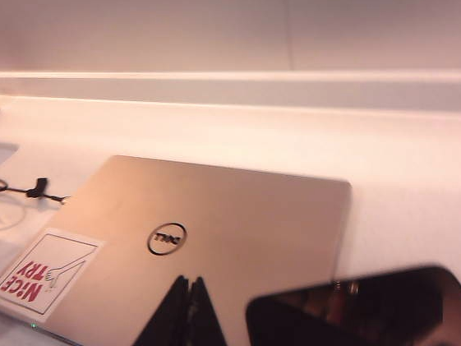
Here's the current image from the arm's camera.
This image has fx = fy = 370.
If the image were mistakenly rotated a full 360 degrees, which side of centre would the black phone located at <420, 306> land on, left or right? Answer in JSON.
Answer:
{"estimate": "right"}
If this photo were rotated 90 degrees counterclockwise, would the black phone located at <420, 306> be above or below the laptop located at <148, 223>? Answer in JSON.
Answer:
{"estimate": "above"}
Turn the image upside down: which of the laptop located at <148, 223> or the black phone located at <420, 306> would now appear higher? Answer in JSON.
Answer:
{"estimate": "the black phone"}
If you slide a sheet of paper down over the printed photo from its top edge, which of the black phone located at <420, 306> or the laptop located at <148, 223> gets hidden first? Answer in JSON.
Answer:
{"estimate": "the laptop"}
